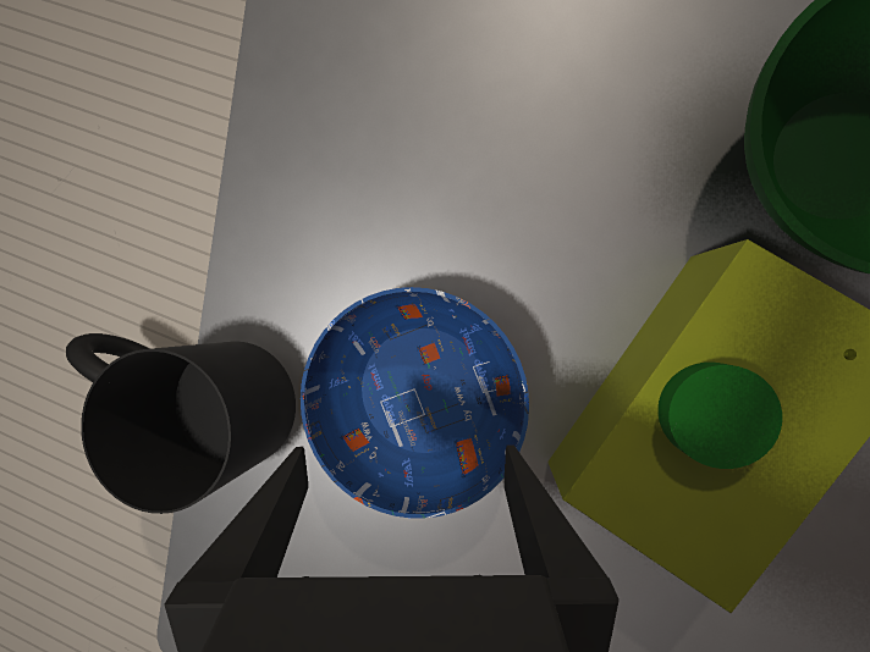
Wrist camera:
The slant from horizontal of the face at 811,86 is 45°.
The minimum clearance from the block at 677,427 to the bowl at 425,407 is 2.3 cm.
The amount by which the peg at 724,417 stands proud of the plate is 1.1 cm.
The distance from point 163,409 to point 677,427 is 24.7 cm.
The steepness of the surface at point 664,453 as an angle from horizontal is 0°.
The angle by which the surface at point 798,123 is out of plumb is 90°.
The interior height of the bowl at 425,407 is 3.3 cm.
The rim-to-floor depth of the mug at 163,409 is 5.6 cm.
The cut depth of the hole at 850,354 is 0.4 cm.
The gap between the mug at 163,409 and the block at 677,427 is 13.7 cm.
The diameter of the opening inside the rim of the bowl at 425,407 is 9.7 cm.
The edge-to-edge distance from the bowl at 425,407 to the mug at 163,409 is 2.2 cm.
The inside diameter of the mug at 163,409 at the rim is 6.9 cm.
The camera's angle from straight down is 7°.
